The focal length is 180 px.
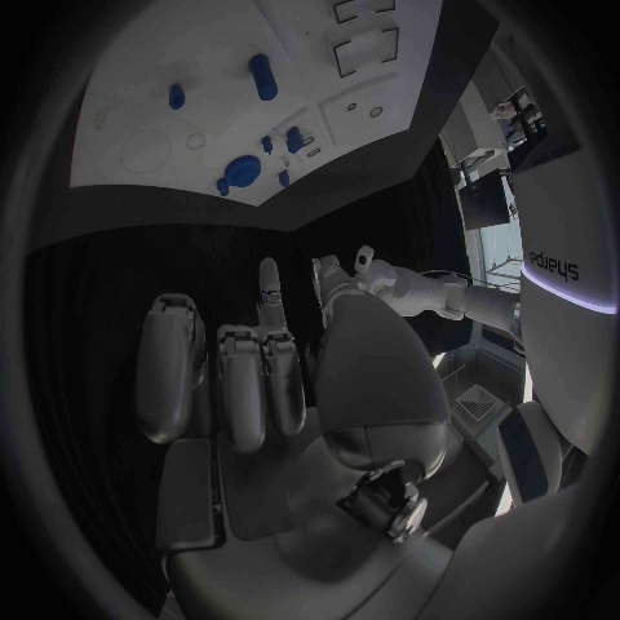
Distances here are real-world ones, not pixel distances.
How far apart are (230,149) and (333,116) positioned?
0.504 ft

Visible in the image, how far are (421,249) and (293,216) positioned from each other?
1076 millimetres

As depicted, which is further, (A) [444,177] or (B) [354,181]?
(A) [444,177]

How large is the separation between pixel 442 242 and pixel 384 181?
95.3cm

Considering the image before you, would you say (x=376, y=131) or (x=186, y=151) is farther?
(x=376, y=131)

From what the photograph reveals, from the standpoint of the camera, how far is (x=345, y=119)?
0.659ft

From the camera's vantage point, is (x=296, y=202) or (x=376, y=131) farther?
(x=296, y=202)

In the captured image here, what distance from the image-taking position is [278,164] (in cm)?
28.1

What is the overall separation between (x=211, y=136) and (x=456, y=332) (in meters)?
1.669

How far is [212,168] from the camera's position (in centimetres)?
21.0

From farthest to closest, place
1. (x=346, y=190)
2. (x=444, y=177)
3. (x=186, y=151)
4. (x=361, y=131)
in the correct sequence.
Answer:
1. (x=444, y=177)
2. (x=346, y=190)
3. (x=361, y=131)
4. (x=186, y=151)

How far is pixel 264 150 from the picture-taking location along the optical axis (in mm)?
210

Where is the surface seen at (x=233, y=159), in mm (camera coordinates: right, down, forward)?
(-111, -185, 215)

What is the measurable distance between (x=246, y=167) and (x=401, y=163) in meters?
0.461

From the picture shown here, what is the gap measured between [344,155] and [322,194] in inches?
7.37

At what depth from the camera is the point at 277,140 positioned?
216 mm

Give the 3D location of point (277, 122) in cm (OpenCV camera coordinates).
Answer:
(-3.9, -20.4, 18.1)

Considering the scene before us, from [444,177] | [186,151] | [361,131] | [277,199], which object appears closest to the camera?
[186,151]

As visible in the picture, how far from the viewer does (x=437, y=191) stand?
99.6 cm

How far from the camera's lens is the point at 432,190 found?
3.312 ft

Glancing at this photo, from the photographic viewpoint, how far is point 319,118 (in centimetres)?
19.3

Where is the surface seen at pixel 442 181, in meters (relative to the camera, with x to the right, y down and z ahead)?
(1.064, -0.795, 0.956)

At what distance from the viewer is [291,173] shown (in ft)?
1.073
